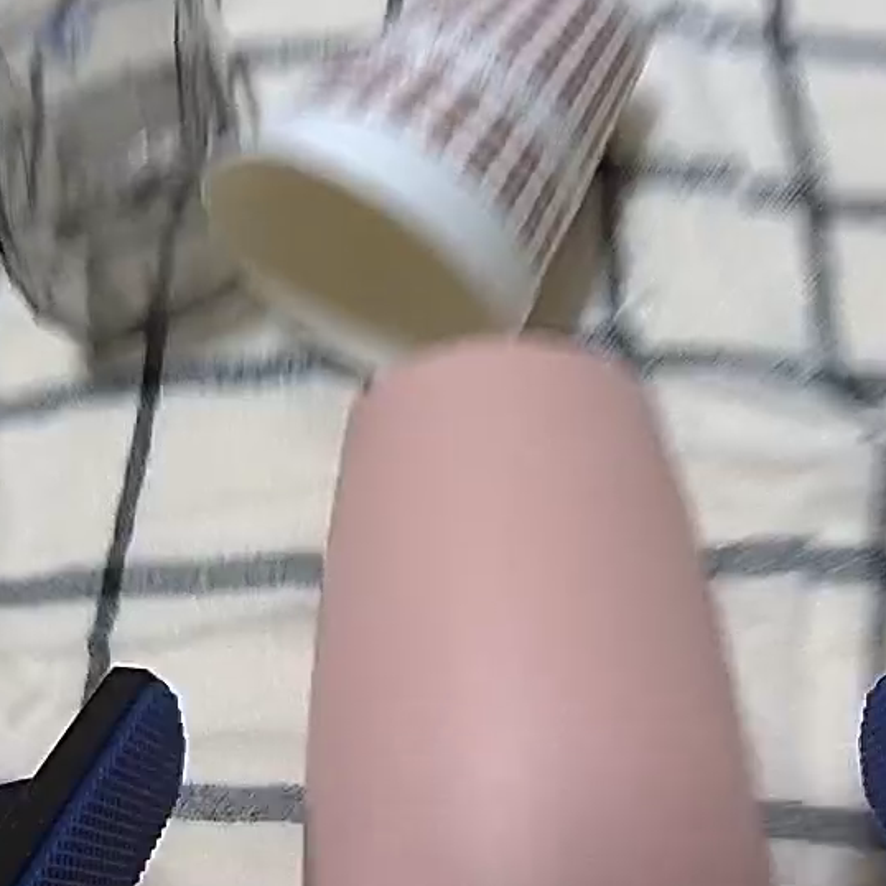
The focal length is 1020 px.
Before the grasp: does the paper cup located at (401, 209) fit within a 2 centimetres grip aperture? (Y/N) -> N
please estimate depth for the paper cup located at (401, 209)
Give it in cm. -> 17.1
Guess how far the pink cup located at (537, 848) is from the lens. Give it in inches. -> 4.7
